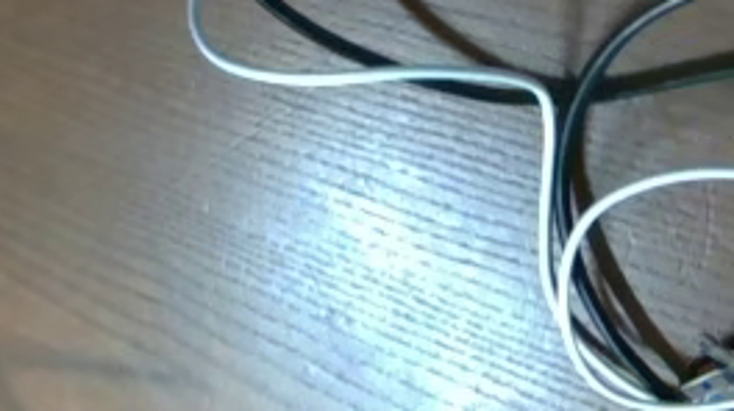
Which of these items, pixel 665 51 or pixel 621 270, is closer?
pixel 665 51

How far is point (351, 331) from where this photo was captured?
296 millimetres

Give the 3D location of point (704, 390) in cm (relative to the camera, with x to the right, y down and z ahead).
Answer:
(9.3, 5.1, 26.4)

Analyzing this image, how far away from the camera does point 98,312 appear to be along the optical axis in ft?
1.077

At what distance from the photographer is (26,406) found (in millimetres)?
360

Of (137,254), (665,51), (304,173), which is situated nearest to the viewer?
(665,51)

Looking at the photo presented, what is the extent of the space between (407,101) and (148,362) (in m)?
0.144

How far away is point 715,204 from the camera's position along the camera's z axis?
0.245 meters

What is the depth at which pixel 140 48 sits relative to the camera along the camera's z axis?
0.281 metres

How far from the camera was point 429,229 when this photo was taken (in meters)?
0.273

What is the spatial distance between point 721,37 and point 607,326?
8.3 cm

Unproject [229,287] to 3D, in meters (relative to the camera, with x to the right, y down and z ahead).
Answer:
(-0.047, 0.027, 0.305)

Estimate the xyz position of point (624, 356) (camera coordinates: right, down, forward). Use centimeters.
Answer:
(7.1, 4.2, 26.1)

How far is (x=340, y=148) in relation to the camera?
273 millimetres

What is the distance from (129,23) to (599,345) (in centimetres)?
17.3

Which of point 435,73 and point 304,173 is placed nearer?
point 435,73

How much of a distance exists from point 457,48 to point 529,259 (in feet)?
0.214

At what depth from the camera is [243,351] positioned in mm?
314

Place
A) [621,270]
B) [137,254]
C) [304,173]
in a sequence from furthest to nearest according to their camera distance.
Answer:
[137,254], [304,173], [621,270]

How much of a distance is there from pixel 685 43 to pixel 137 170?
0.174 metres

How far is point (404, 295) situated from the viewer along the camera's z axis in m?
0.285

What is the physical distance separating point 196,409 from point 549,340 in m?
0.133
